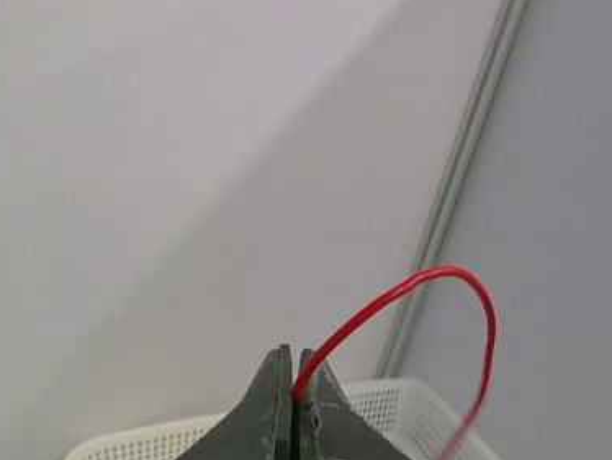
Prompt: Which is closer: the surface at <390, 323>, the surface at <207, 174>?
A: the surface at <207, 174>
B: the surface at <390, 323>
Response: A

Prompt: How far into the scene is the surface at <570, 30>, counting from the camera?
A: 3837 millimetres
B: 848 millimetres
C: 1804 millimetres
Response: B

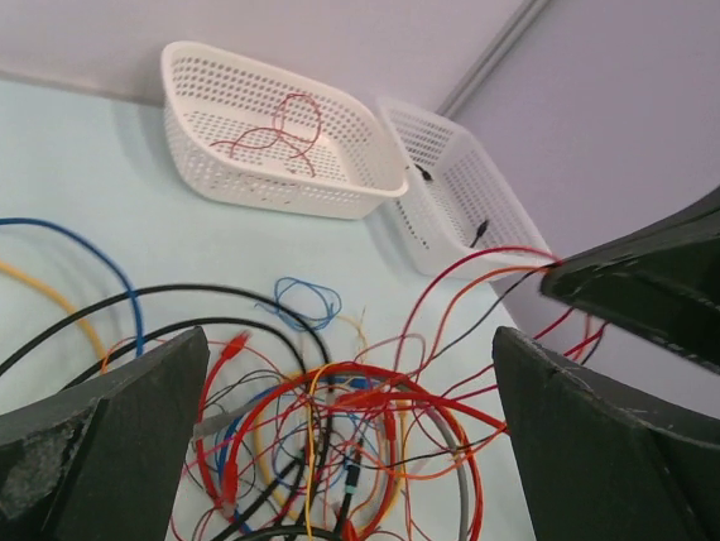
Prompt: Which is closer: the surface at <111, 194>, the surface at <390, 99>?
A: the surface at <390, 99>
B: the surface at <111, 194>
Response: B

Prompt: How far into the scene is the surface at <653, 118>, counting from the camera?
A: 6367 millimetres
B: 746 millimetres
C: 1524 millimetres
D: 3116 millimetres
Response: B

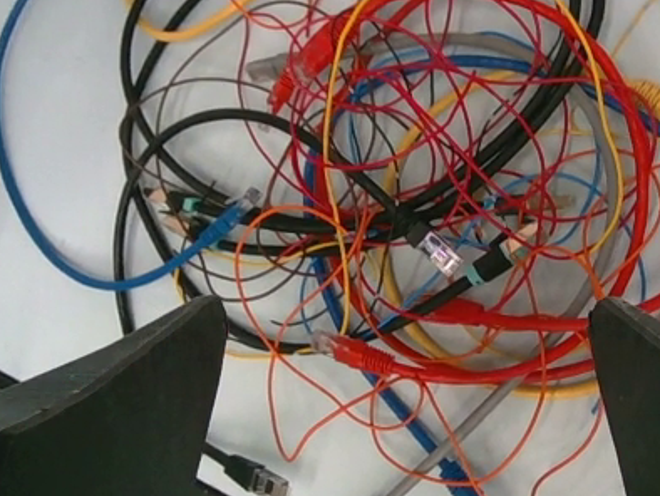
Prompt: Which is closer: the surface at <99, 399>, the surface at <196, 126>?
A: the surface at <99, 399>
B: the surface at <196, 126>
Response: A

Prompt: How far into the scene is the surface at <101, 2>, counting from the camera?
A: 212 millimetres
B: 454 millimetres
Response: B

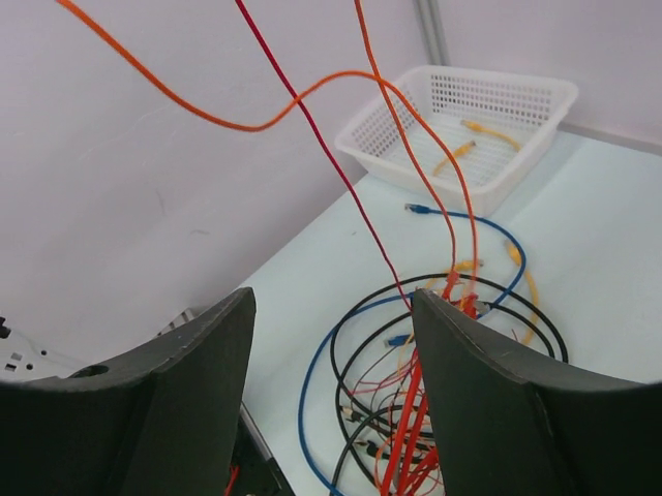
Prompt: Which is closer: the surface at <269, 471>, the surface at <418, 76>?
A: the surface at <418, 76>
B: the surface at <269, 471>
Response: B

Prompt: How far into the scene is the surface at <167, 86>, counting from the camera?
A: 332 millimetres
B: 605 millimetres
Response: B

